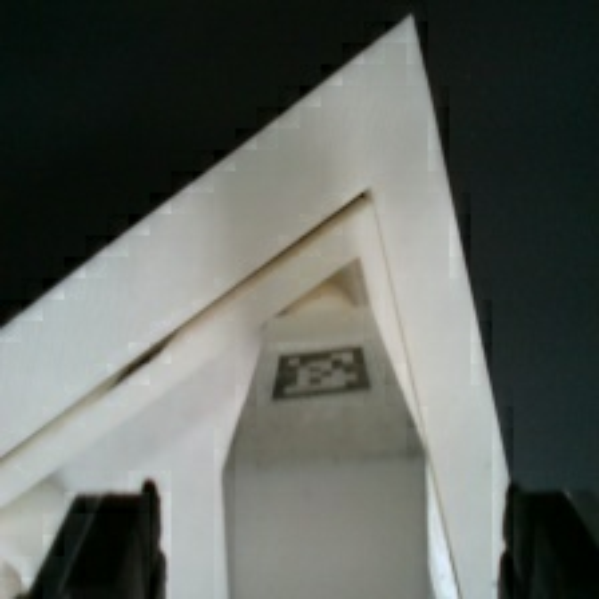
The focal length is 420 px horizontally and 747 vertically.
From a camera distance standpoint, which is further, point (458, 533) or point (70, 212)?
point (70, 212)

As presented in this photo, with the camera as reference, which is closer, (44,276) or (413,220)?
(413,220)

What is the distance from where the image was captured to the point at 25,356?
0.126 metres

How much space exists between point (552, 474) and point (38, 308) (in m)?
0.172

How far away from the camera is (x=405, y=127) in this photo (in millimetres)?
114

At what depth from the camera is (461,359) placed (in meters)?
0.119

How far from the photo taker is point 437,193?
0.377 feet

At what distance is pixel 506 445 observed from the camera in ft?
0.495

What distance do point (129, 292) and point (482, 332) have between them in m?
0.115

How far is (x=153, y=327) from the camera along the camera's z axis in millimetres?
123

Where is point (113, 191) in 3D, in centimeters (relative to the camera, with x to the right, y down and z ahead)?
(-6.6, -2.0, 14.7)

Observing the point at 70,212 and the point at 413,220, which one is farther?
the point at 70,212

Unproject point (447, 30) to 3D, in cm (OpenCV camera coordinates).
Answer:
(4.7, -4.8, 13.7)

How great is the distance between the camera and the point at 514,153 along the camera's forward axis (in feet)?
0.461

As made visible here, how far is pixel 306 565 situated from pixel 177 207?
7.4 cm

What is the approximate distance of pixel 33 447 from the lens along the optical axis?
12.9 centimetres

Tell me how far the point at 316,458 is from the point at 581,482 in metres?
0.133

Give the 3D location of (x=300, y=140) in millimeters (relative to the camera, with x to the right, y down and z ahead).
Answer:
(-1, -24, 116)

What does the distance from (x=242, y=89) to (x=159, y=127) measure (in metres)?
0.029

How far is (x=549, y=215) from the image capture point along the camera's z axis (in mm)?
142

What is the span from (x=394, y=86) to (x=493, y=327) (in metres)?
0.065
